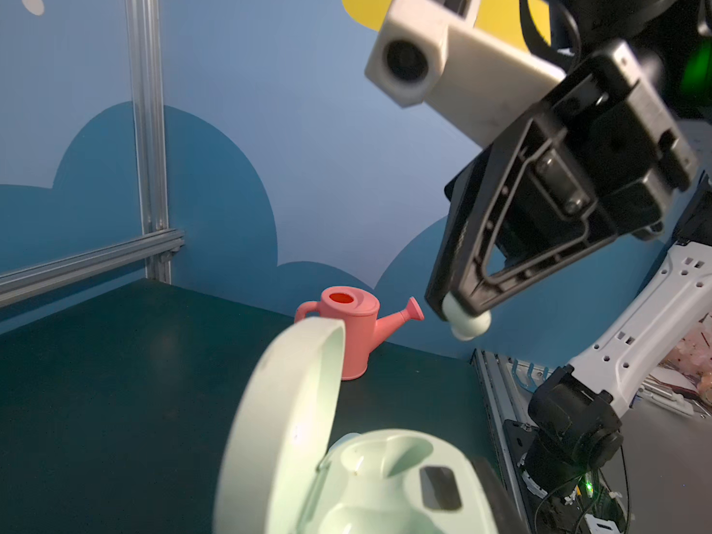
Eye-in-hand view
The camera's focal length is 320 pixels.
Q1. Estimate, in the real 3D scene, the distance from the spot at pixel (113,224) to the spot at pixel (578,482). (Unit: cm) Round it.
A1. 79 cm

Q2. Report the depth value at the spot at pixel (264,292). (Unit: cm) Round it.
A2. 69 cm

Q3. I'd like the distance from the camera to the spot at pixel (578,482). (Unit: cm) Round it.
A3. 35 cm

